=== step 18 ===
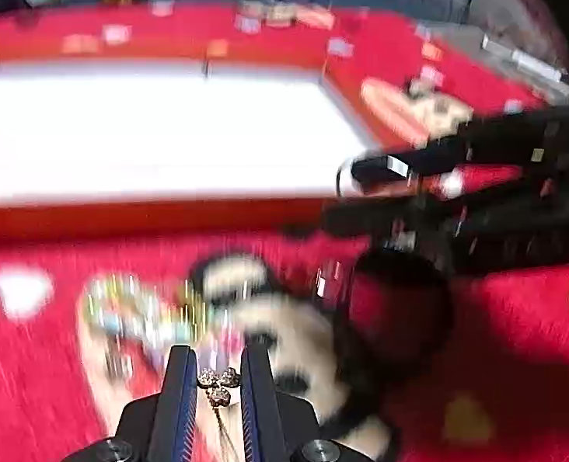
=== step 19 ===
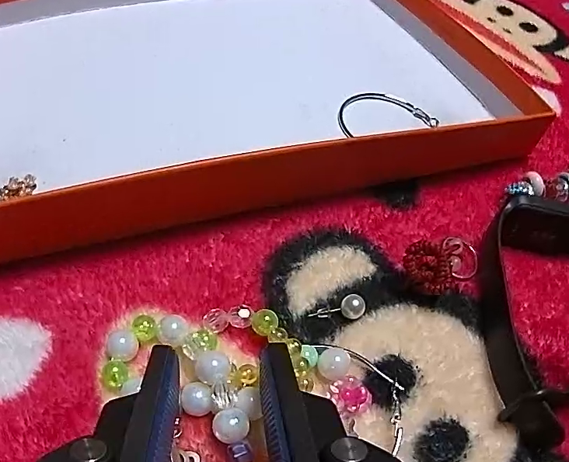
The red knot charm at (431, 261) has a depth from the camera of 15.5 centimeters.
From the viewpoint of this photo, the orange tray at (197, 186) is 15.0 centimeters away.
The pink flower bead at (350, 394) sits 13.2 centimeters from the camera.
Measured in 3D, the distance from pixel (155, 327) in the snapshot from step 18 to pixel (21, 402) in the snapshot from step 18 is 7.0 centimeters.
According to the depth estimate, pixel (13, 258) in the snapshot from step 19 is 14.1 centimeters from the camera.
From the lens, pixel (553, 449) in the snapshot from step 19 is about 12.9 centimeters away.
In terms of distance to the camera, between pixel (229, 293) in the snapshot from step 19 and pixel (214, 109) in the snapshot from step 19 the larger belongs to pixel (214, 109) in the snapshot from step 19.
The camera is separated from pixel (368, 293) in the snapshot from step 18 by 25.7 centimeters.
